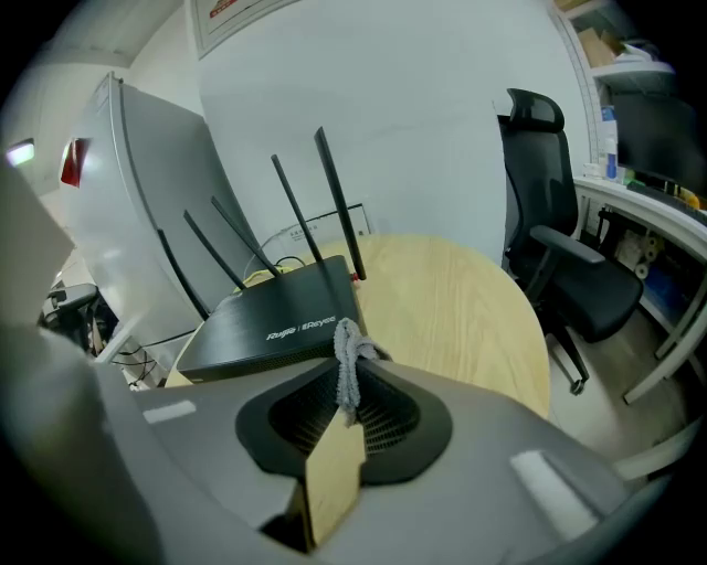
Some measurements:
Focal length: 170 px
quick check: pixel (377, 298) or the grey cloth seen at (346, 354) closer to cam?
grey cloth seen at (346, 354)
